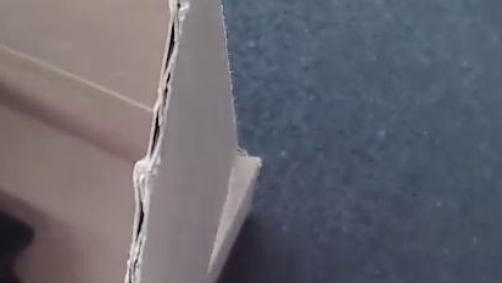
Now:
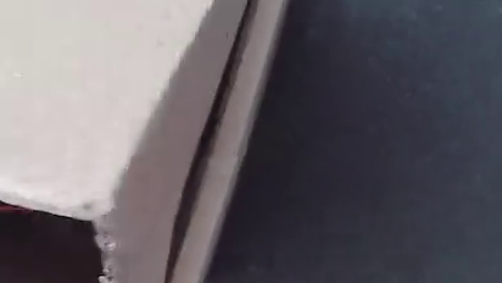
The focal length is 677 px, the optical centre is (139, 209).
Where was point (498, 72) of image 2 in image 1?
[426, 257]
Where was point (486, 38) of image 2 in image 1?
[416, 225]
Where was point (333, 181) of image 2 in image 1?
out of view
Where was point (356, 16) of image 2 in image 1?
[290, 210]
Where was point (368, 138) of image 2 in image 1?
out of view
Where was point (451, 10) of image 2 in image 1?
[383, 200]
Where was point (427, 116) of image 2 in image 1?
out of view
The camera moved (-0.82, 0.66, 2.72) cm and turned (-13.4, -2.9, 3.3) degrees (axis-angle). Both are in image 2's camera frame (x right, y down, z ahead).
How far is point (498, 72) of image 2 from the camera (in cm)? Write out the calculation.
In image 1: (426, 257)
Lens distortion: too large to triangulate
Depth ≈ 22.4 cm
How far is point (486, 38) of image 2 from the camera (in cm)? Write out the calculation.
In image 1: (416, 225)
Lens distortion: too large to triangulate
Depth ≈ 22.4 cm
